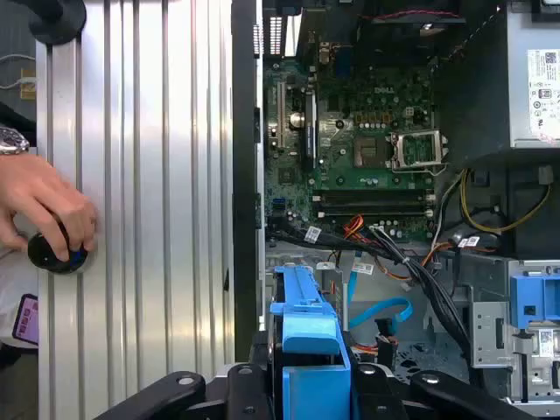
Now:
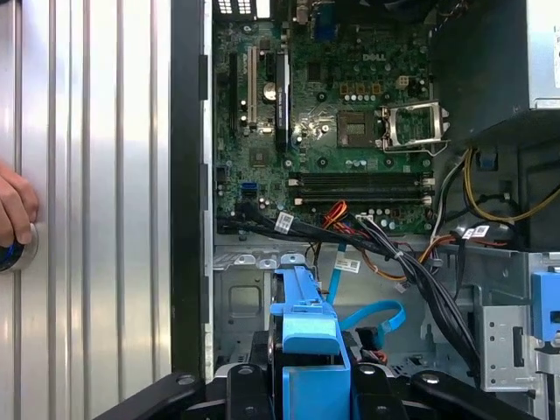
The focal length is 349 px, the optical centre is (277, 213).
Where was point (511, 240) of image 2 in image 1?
[498, 247]
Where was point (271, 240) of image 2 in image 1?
[299, 247]
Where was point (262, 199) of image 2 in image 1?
[289, 212]
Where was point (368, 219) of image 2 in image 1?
[380, 229]
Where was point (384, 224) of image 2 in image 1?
[392, 233]
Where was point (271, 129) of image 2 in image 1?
[297, 152]
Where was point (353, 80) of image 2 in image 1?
[367, 110]
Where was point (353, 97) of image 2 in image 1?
[367, 125]
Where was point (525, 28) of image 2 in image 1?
[507, 82]
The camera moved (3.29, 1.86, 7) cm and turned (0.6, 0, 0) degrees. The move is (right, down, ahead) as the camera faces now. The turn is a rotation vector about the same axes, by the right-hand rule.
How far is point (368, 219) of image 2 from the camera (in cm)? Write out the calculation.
Same point in image 1: (380, 229)
Lens distortion: small
Without the rotation = (380, 229) rotated by (-0.6, 0, 0) degrees = (380, 233)
Shift in y = 233 - 219 = 14 px
Pixels from centre = 233 - 213 = 20 px
Depth = (focal length * move down - pixels from centre * move ahead) / shift = (349 * 1.86 - 20 * 7) / 14 = (649.14 - 140) / 14 = 509.14 / 14 = 36.4 cm
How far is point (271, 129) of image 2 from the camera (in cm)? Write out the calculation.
Same point in image 1: (297, 152)
Lens distortion: small
Without the rotation = (297, 152) rotated by (-0.6, 0, 0) degrees = (297, 156)
Shift in y = 156 - 129 = 27 px
Pixels from centre = 156 - 213 = -57 px
Depth = (focal length * move down - pixels from centre * move ahead) / shift = (349 * 1.86 - (-57) * 7) / 27 = (649.14 - (-399)) / 27 = 1048.14 / 27 = 38.8 cm
